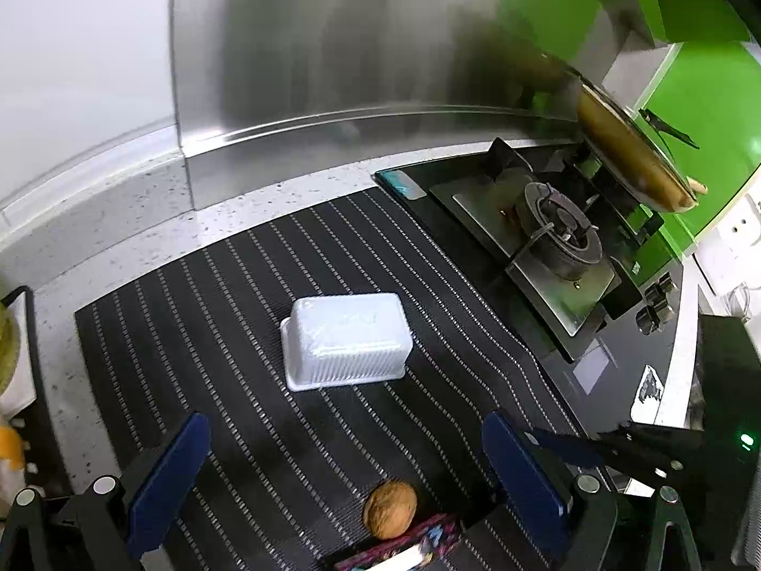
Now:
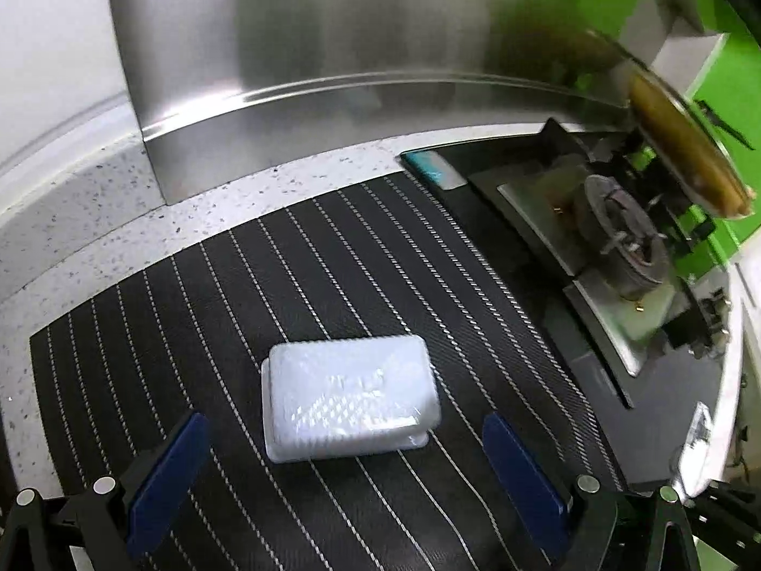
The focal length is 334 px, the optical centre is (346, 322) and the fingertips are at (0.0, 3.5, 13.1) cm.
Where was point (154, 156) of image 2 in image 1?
[191, 170]
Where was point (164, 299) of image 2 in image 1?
[201, 279]
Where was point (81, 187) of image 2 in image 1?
[130, 190]
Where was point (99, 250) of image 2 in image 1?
[139, 242]
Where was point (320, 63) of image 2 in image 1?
[312, 102]
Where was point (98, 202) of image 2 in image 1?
[141, 203]
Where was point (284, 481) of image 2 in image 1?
[302, 405]
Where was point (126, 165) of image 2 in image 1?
[169, 174]
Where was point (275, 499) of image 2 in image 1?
[295, 421]
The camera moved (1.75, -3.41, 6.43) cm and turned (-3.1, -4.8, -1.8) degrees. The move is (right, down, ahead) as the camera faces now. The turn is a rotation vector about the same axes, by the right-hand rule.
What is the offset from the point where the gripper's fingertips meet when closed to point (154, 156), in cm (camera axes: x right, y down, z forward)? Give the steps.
In image 1: (191, 170)
Lens distortion: too large to triangulate
Depth by eye: about 16.0 cm
Right of the camera: about -11.7 cm
Down from the camera: about -10.1 cm
From the fingertips = (right, down, depth) - fingertips = (-11.7, -10.1, 16.0) - (0.0, 3.5, 13.1) = (-11.7, -13.6, 2.9) cm
Is that point where the fingertips would close? no
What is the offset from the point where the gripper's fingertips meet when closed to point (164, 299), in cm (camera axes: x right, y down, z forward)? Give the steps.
In image 1: (201, 279)
Lens distortion: too large to triangulate
Depth by eye: about 17.1 cm
Right of the camera: about -10.4 cm
Down from the camera: about -1.3 cm
From the fingertips = (right, down, depth) - fingertips = (-10.4, -1.3, 17.1) - (0.0, 3.5, 13.1) = (-10.4, -4.8, 4.0) cm
Is that point where the fingertips would close? no
